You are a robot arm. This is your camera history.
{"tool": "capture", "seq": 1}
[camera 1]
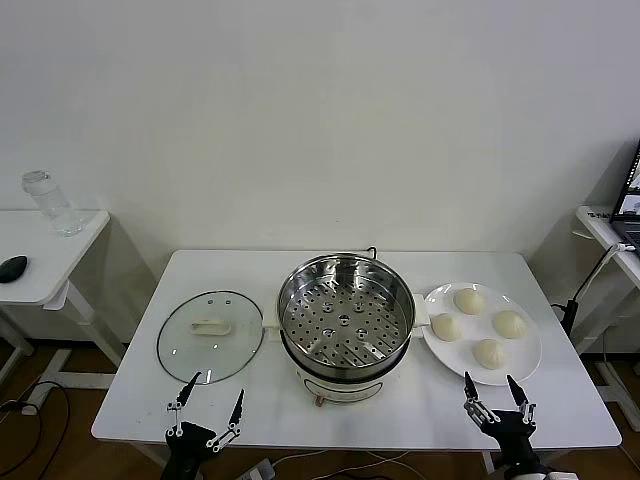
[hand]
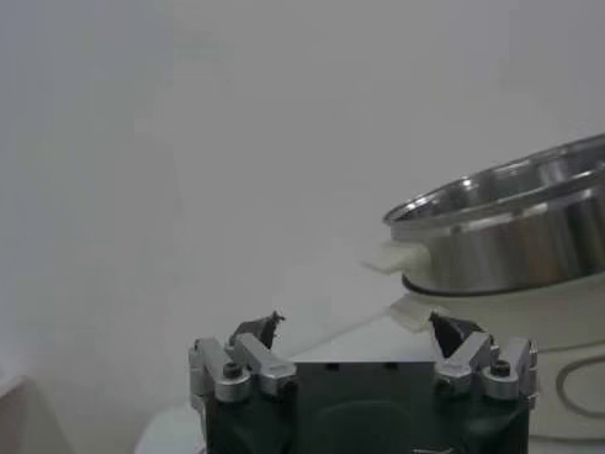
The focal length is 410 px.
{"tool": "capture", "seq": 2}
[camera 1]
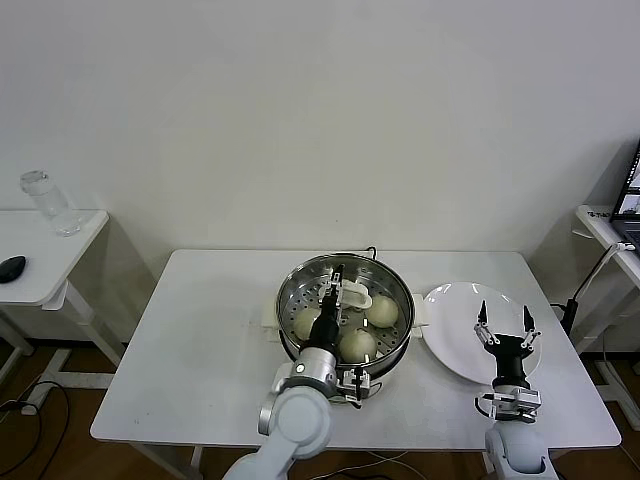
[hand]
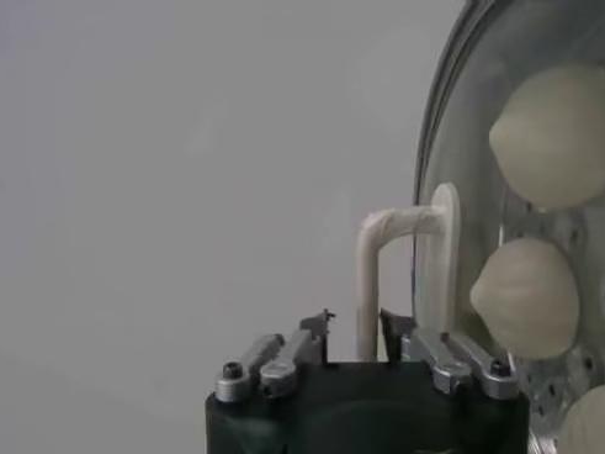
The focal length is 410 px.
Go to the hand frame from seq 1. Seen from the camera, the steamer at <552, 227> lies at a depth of 0.285 m.
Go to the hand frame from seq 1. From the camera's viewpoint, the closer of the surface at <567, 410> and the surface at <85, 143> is the surface at <567, 410>.
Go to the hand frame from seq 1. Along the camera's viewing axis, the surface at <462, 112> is 0.773 m out.
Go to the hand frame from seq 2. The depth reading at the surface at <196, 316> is 0.520 m.
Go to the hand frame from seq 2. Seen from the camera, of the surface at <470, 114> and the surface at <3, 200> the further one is the surface at <3, 200>.
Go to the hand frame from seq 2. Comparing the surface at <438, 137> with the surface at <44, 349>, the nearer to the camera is the surface at <438, 137>.
